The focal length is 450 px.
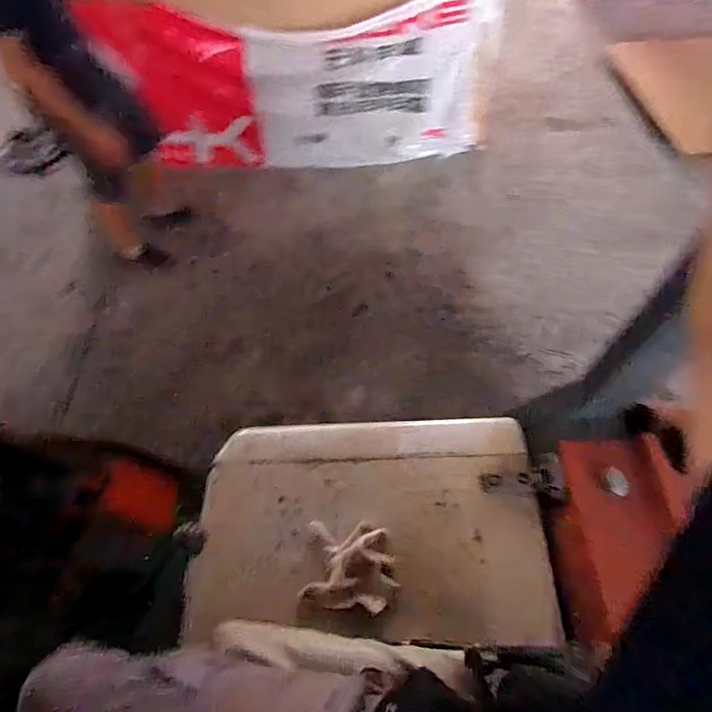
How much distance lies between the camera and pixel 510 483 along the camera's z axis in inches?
32.21

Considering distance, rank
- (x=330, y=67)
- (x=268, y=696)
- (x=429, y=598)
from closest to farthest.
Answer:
(x=268, y=696)
(x=429, y=598)
(x=330, y=67)

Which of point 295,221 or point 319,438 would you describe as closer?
point 319,438

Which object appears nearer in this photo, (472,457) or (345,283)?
(472,457)

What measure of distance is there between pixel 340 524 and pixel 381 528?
74 mm

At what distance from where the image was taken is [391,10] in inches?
87.53

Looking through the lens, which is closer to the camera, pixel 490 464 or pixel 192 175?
pixel 490 464

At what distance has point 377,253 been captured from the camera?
7.085ft

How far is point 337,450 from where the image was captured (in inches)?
35.67

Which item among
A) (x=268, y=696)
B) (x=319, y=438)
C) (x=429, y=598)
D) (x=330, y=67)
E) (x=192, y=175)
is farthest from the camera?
(x=330, y=67)

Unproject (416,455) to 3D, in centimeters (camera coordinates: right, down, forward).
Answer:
(11.7, 19.4, 88.2)

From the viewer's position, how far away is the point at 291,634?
2.035 ft

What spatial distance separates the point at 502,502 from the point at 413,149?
234.1 centimetres

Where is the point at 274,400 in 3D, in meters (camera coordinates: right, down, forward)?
(-0.363, 0.196, 2.018)

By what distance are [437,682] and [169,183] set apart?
1.895m

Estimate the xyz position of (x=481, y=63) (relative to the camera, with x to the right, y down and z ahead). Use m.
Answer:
(0.652, -1.518, 2.349)

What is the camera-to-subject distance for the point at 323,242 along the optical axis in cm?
212.8

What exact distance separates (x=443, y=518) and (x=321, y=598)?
0.826 feet

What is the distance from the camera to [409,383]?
209.4 cm

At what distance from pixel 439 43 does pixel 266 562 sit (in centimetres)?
247.5

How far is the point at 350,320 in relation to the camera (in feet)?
6.909

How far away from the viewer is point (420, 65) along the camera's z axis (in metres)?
2.415

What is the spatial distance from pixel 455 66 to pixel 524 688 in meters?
2.647
